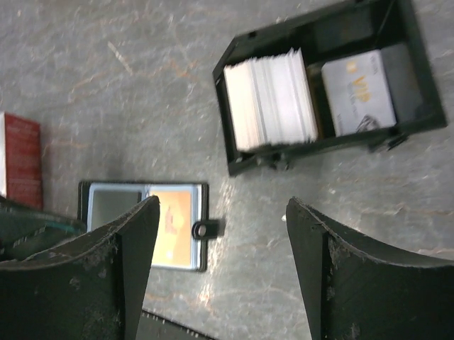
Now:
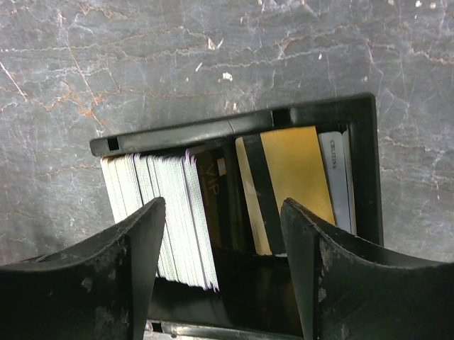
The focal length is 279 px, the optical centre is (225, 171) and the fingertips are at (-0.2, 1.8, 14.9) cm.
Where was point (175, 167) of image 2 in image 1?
[283, 62]
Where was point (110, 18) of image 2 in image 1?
[209, 14]
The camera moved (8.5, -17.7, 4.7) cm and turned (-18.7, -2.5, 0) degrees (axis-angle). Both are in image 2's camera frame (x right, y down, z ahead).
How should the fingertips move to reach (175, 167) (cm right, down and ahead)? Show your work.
Match in image 1: (283, 62)
Lens distortion: small
Without the rotation = (283, 62) rotated by (18.7, 2.5, 0) degrees = (310, -66)
Parallax in y = -66 - 167 = -233 px
Pixels from centre = -66 - 171 = -237 px
Depth = (focal length * move down - pixels from centre * move ahead) / parallax = (279 * (-17.7) - (-237) * 4.7) / (-233) = (-4938.3 - (-1113.9)) / (-233) = -3824.4 / (-233) = 16.4 cm
Right of the camera = (x - centre x) * depth / focal length = (175 - 225) * 16.4 / 279 = -2.9 cm
Down from the camera = (y - centre y) * depth / focal length = (167 - 171) * 16.4 / 279 = -0.2 cm
Offset = (right, down, depth) - fingertips = (-2.9, -0.2, 16.4) - (-0.2, 1.8, 14.9) = (-2.7, -2.0, 1.5) cm
Between the fingers? no
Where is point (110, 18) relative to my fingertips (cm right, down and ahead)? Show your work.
Match in image 1: (209, 14)
Lens distortion: small
Without the rotation = (209, 14) rotated by (18.7, 2.5, 0) degrees = (218, -139)
Parallax in y = -139 - 18 = -157 px
Pixels from centre = -139 - 171 = -310 px
Depth = (focal length * move down - pixels from centre * move ahead) / parallax = (279 * (-17.7) - (-310) * 4.7) / (-157) = (-4938.3 - (-1457)) / (-157) = -3481.3 / (-157) = 22.2 cm
Right of the camera: about -9.3 cm
Down from the camera: about -12.3 cm
Offset = (right, down, depth) - fingertips = (-9.3, -12.3, 22.2) - (-0.2, 1.8, 14.9) = (-9.1, -14.1, 7.3) cm
Between the fingers? no
